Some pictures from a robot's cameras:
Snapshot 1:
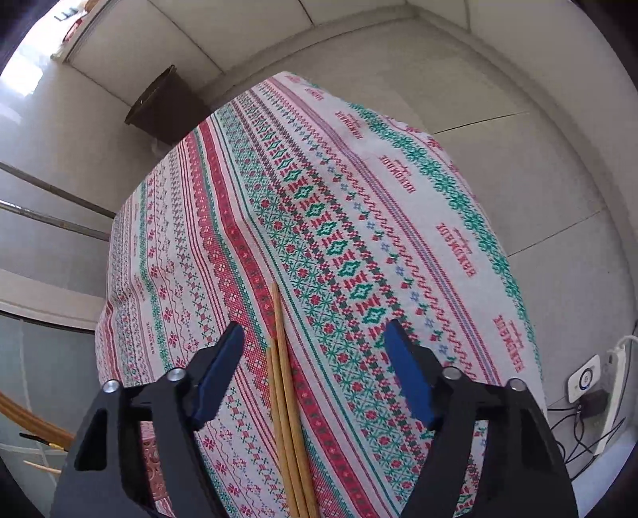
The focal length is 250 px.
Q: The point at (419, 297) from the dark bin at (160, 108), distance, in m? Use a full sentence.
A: The real-world distance between the point at (419, 297) and the dark bin at (160, 108) is approximately 0.850 metres.
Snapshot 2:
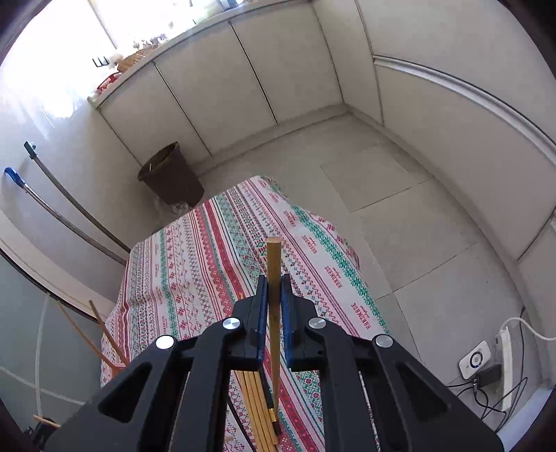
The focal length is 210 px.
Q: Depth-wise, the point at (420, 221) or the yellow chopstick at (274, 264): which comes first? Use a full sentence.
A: Of the point at (420, 221) and the yellow chopstick at (274, 264), the shallower in depth is the yellow chopstick at (274, 264).
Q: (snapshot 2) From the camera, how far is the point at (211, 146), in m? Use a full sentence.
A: The estimated depth of the point at (211, 146) from the camera is 1.079 metres.
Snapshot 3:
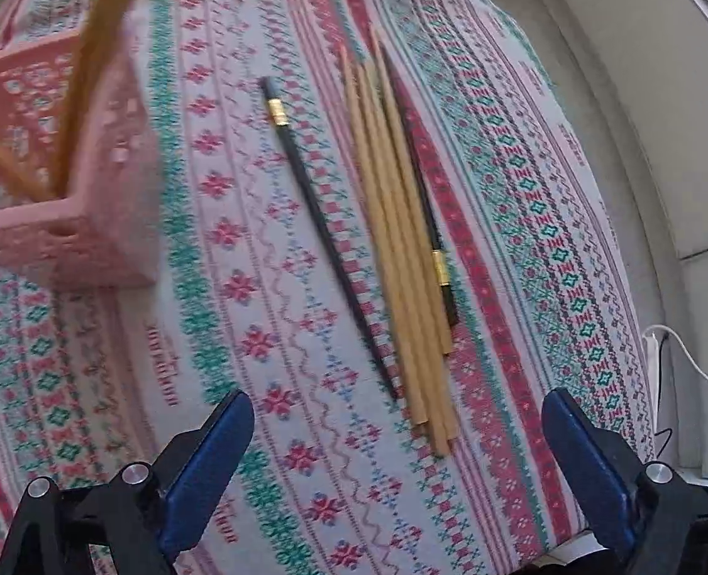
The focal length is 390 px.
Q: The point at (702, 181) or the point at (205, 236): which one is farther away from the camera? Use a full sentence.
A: Of the pair the point at (702, 181) and the point at (205, 236), the one farther out is the point at (702, 181).
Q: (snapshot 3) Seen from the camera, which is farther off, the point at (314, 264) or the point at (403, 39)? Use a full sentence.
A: Of the point at (314, 264) and the point at (403, 39), the camera is farther from the point at (403, 39).
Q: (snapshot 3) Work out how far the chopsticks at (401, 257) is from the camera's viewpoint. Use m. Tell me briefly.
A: The chopsticks at (401, 257) sit 0.199 metres from the camera.
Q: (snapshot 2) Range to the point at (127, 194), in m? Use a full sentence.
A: From where the picture was taken, the point at (127, 194) is about 0.861 metres away.
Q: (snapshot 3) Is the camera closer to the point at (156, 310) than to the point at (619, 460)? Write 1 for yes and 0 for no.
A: 0
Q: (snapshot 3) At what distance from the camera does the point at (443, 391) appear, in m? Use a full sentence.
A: The point at (443, 391) lies at roughly 0.187 metres from the camera.
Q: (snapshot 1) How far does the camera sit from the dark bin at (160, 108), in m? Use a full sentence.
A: The dark bin at (160, 108) appears at a camera distance of 0.541 metres.
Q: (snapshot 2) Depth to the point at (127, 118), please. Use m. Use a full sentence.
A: The image puts the point at (127, 118) at a depth of 0.813 metres.
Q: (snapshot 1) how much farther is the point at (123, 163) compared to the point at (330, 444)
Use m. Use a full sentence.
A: From the camera, the point at (123, 163) is more distant than the point at (330, 444) by 0.484 metres.
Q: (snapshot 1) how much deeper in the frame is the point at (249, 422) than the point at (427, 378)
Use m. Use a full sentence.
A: The difference in camera distance, the point at (249, 422) minus the point at (427, 378), is 0.092 metres.
